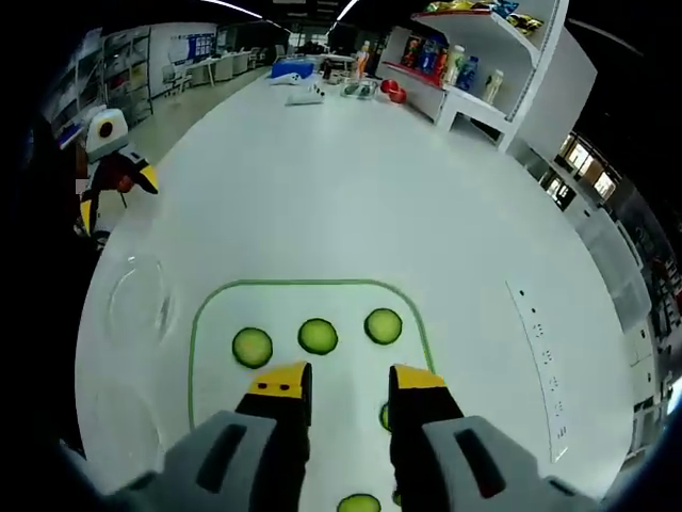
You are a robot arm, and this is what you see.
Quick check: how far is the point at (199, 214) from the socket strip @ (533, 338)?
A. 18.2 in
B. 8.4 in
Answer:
A.
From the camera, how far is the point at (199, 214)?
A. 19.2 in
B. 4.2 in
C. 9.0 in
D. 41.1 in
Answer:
C.
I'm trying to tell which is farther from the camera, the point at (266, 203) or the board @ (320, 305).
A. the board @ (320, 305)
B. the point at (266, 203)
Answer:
B.
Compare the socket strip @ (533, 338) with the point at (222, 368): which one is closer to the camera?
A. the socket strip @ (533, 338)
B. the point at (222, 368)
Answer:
B.
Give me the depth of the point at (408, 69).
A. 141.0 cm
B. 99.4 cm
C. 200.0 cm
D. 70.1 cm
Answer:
D.
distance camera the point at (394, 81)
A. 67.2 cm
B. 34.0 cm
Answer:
A.
